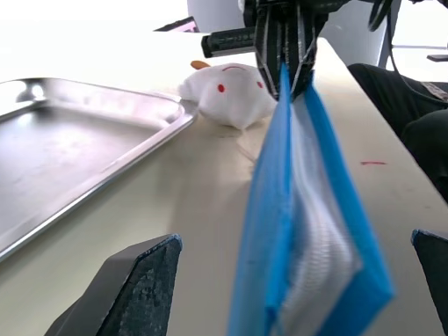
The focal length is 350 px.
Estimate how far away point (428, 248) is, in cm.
9.4
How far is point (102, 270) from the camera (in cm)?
7.3
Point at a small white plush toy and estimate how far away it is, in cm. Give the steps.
Position in the image: (230, 93)
Opposite edges: (219, 123), (236, 64)
Apparent size = sqrt((236 - 219)**2 + (123 - 64)**2) = 61 px
Physical size ~ 5.2 cm
Depth = focal length * physical size / apparent size = 350 * 5.2 / 61 = 29.8 cm
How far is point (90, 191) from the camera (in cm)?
19.5
